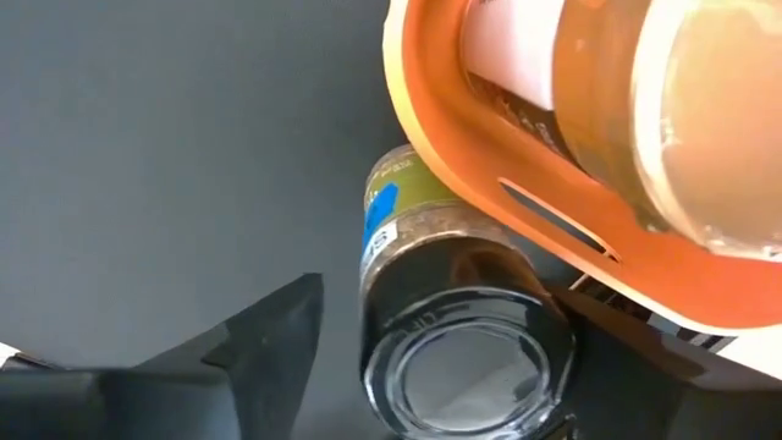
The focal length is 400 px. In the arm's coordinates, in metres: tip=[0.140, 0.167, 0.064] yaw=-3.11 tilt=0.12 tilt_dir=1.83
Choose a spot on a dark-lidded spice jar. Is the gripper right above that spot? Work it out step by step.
Dark-lidded spice jar: at (458, 330)
Spot straight below the gripper: (431, 290)
Offset right in the picture: about 0.001 m
Offset up in the picture: about 0.013 m, after correcting for the viewing angle (in raw pixels, the point is below the landing spot)
Picture right, in the arm's axes = (cos(yaw), sin(yaw)) = (cos(-3.11), sin(-3.11)) = (-1.000, -0.032)
Picture up, in the arm's axes = (-sin(yaw), cos(yaw)) = (0.032, -1.000)
Move = offset right * picture right + offset up * picture up = 0.001 * (-1.000, -0.032) + 0.013 * (0.032, -1.000) = (-0.001, -0.013) m
Goal = tip + move = (0.140, 0.167) + (-0.001, -0.013) = (0.139, 0.154) m
Distance to move = sqrt((-0.001)^2 + (-0.013)^2) = 0.013 m
Lined up (within 0.02 m)? 0.013 < 0.02, so yes
